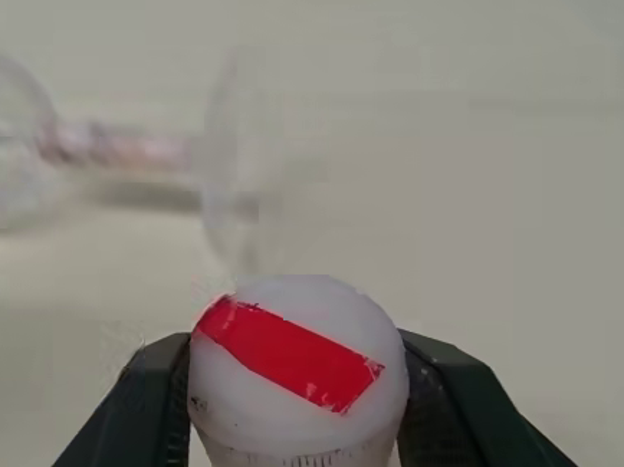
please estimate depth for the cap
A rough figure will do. Roughly 8cm from the viewpoint.
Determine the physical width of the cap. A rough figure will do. It measures about 3cm.
